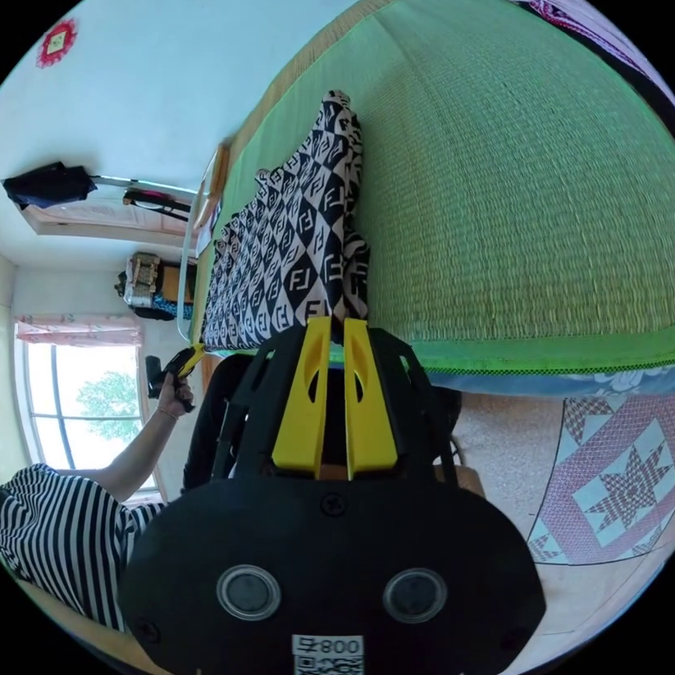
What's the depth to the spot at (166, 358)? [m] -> About 3.256 m.
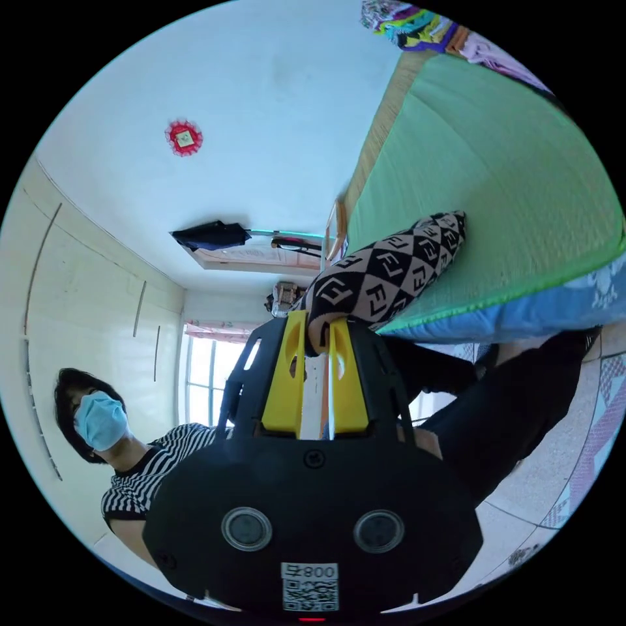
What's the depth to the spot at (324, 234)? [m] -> About 2.029 m.
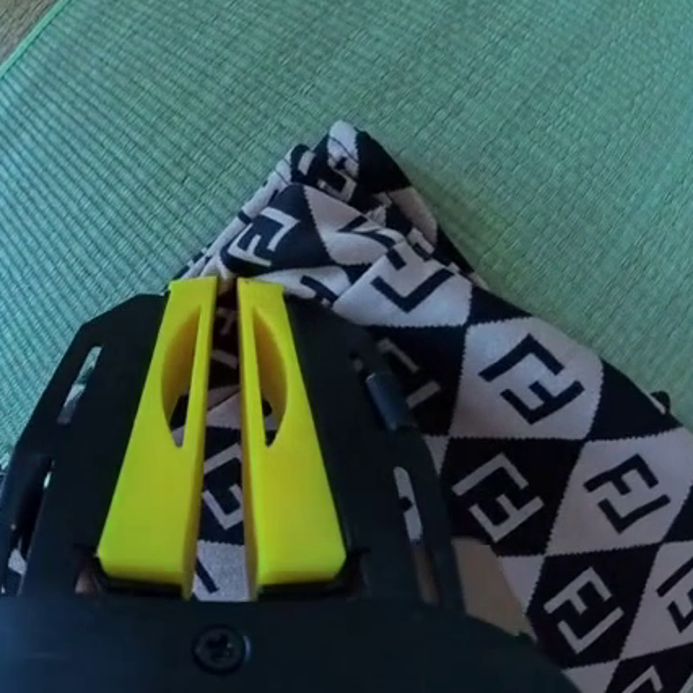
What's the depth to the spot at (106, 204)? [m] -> About 0.279 m.
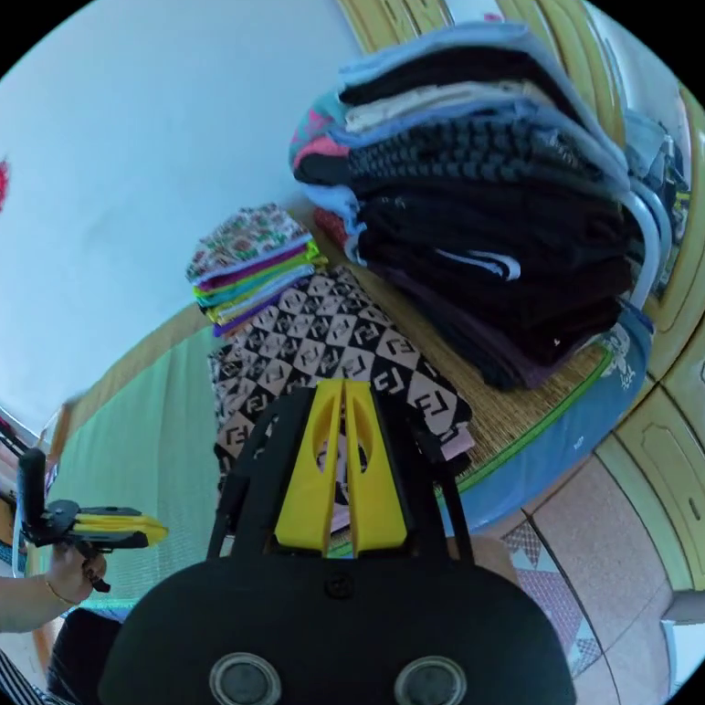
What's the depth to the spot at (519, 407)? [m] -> About 0.357 m.
